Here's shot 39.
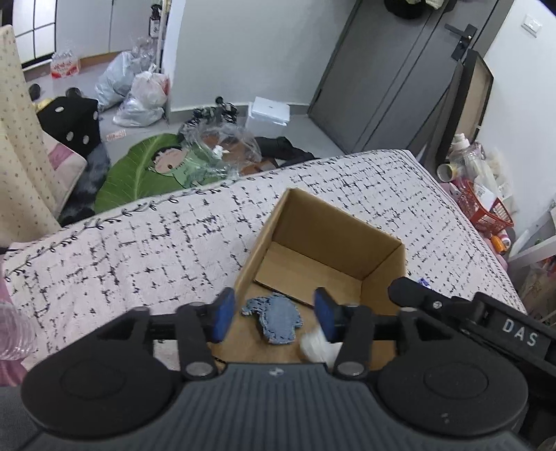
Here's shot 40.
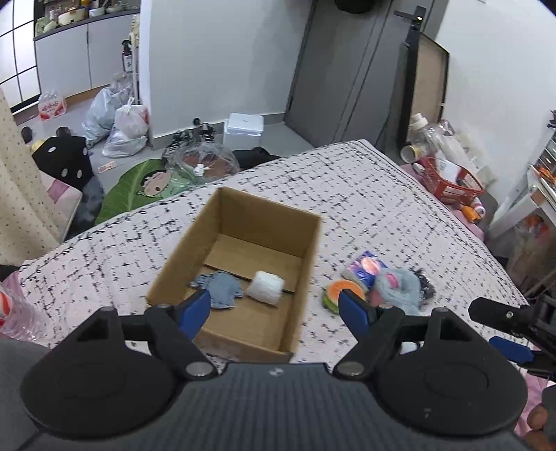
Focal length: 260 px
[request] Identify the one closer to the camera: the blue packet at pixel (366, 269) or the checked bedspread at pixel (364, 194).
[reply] the blue packet
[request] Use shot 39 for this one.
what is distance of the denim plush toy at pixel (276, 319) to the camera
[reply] 25.5cm
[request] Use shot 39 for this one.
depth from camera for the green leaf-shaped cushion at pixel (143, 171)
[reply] 91.5cm
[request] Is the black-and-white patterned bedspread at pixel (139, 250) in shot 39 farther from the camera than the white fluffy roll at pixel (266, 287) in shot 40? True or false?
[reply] false
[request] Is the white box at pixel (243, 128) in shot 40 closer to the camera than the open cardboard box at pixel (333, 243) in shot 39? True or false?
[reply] false
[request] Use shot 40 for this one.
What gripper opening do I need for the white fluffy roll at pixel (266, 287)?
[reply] 4.3cm
